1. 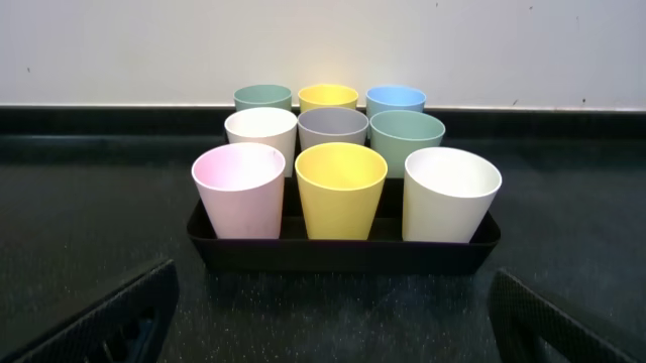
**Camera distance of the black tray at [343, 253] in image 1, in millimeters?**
263 millimetres

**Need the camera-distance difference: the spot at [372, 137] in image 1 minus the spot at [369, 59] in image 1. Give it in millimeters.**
-118 millimetres

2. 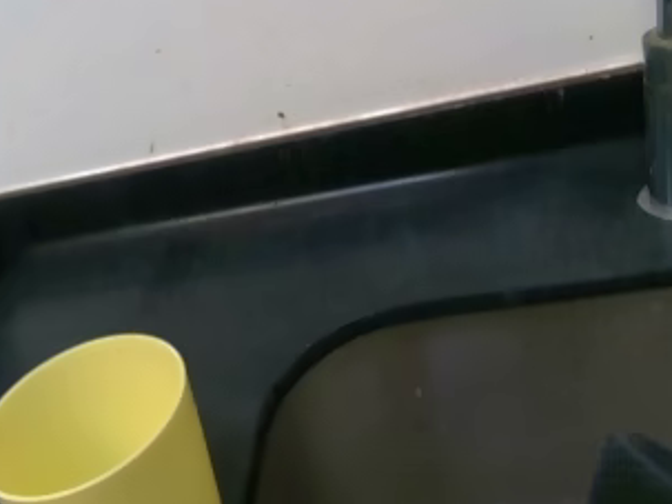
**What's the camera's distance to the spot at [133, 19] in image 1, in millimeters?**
420 millimetres

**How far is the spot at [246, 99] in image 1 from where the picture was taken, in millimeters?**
415 millimetres

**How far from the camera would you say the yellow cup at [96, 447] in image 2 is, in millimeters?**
280 millimetres

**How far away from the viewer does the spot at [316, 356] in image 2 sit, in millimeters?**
376 millimetres

